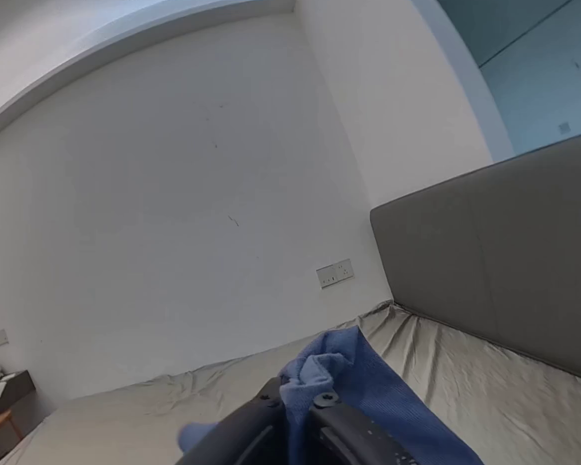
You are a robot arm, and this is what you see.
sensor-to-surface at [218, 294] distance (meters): 1.33
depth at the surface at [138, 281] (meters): 1.28
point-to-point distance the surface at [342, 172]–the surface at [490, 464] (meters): 1.35
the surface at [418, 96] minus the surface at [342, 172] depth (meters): -0.63
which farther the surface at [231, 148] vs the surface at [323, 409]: surface at [231, 148]
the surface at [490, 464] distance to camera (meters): 0.30
